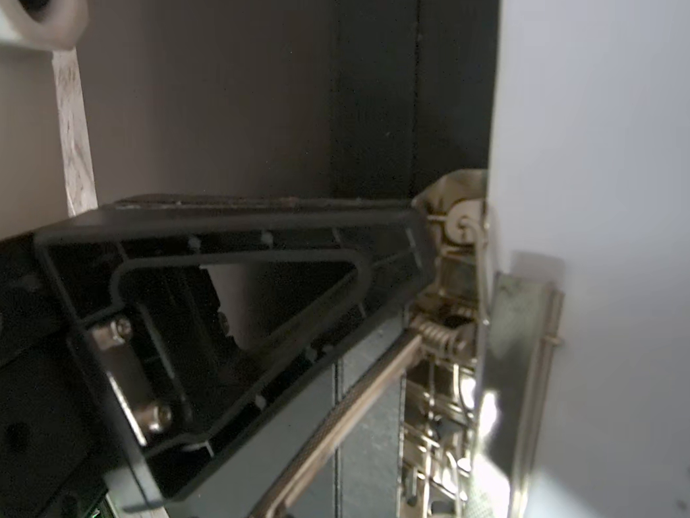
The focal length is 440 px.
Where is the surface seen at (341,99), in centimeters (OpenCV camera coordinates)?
(-0.2, -3.7, 11.6)

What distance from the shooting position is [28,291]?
0.244 ft

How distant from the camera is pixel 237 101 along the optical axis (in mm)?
145

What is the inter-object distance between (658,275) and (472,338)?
3.2cm

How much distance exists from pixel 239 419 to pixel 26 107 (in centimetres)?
8.3

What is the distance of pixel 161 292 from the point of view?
0.312 feet

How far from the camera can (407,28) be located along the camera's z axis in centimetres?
10.2

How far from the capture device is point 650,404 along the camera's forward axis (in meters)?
0.084

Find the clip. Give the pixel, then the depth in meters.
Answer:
[449,319], 0.105 meters

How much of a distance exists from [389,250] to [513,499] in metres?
0.056

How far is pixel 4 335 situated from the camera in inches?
2.65

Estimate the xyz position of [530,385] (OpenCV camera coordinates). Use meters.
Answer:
(0.034, 0.023, 0.095)

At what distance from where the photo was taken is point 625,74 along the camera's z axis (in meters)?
0.080

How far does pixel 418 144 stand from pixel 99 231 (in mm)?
70

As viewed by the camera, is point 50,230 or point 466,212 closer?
point 50,230

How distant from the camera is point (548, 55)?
86 mm
